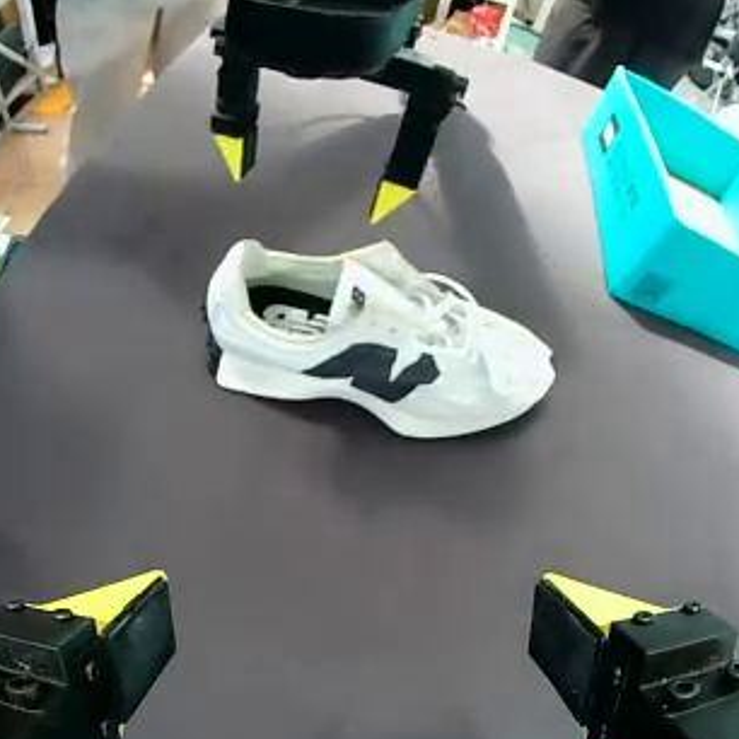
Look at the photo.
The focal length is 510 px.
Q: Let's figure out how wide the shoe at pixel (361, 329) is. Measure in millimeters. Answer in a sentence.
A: A grasp on the shoe at pixel (361, 329) requires a jaw opening of about 120 mm.
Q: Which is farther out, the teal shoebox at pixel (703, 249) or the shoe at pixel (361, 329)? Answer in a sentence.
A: From the camera's viewpoint, the farther of the teal shoebox at pixel (703, 249) and the shoe at pixel (361, 329) is the teal shoebox.
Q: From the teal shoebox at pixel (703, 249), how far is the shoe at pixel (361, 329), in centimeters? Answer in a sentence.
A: The vector from the teal shoebox at pixel (703, 249) to the shoe at pixel (361, 329) has a length of 38.8 cm.
